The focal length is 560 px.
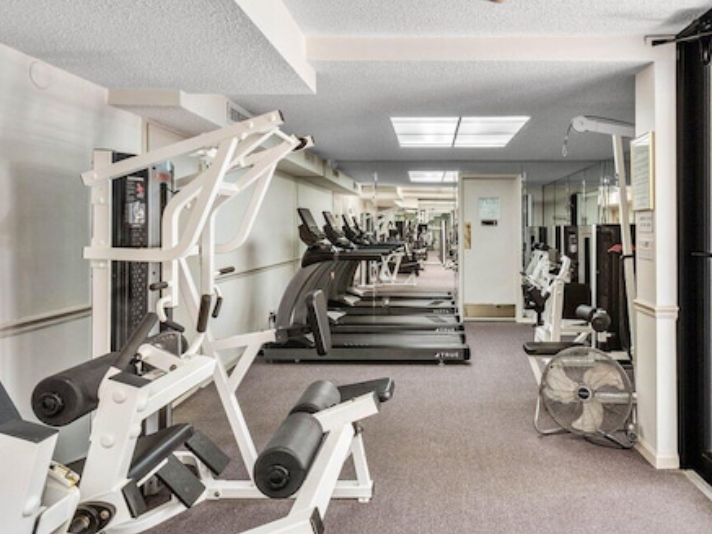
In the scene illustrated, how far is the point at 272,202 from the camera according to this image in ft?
21.7

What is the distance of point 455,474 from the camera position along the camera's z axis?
295 centimetres

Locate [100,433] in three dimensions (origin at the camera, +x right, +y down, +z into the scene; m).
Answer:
(-0.69, 0.46, 1.66)

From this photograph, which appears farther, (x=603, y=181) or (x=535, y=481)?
(x=603, y=181)

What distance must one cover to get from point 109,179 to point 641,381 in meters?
3.02

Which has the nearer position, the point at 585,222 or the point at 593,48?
the point at 593,48

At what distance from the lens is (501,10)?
262cm

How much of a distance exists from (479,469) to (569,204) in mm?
6892

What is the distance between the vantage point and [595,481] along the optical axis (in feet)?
9.17

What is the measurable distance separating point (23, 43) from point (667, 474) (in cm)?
376

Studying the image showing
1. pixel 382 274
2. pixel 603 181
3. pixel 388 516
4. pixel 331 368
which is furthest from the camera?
pixel 382 274

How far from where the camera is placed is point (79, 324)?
133 inches

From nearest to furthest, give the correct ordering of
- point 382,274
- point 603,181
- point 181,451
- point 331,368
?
point 181,451 → point 331,368 → point 603,181 → point 382,274

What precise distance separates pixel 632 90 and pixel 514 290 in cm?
446

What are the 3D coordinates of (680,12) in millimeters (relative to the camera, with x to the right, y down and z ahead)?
(1599, -1260, 2557)

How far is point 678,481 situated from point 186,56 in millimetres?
3274

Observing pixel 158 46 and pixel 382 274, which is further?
pixel 382 274

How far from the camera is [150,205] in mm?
3036

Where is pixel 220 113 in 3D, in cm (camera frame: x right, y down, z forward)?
(-93, -108, 402)

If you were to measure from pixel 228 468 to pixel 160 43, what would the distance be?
2.18 m

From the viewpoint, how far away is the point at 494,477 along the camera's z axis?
9.48ft

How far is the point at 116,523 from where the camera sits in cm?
198

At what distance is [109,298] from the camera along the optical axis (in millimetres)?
2914
